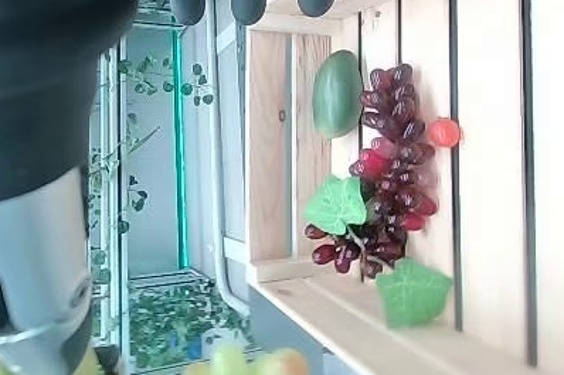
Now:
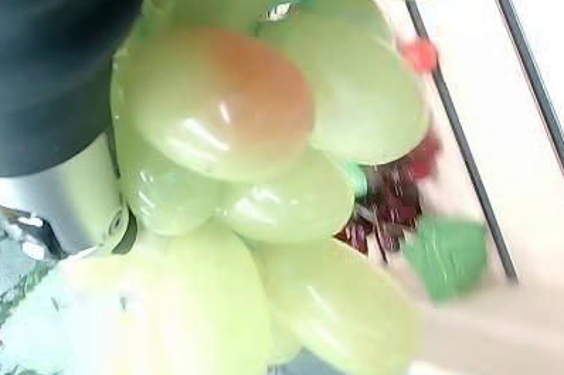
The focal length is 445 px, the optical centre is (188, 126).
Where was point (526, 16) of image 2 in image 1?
[562, 115]
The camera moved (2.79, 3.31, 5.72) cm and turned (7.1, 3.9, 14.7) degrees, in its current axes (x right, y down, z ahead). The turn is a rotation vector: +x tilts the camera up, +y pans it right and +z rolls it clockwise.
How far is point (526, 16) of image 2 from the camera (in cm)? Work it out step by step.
Same point in image 1: (562, 115)
Lens distortion: small
Without the rotation = (562, 115) rotated by (-7.1, -3.9, -14.7) degrees = (504, 83)
Parallax in y = 83 − 16 = 67 px
Pixels from centre = 83 − 126 = -43 px
Depth = (focal length × move down − pixels from centre × move ahead) / parallax = (445 × 3.31 − (-43) × 5.72) / 67 = (1472.95 − (-245.96)) / 67 = 1718.91 / 67 = 25.7 cm
